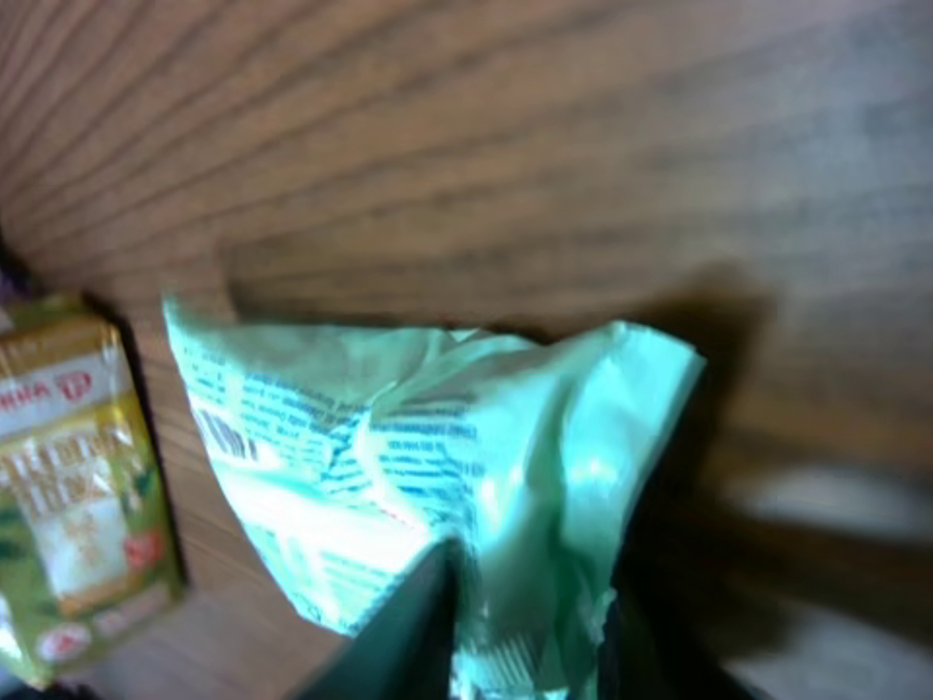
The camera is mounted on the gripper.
To get the small barcode seen at (224, 438) farther from the gripper, should someone slide it right or left in the camera image?
Left.
In a swap of the pale green packet seen at (401, 438) and the small barcode seen at (224, 438), is the small barcode seen at (224, 438)'s trip across the image toward the left or right?
Right.
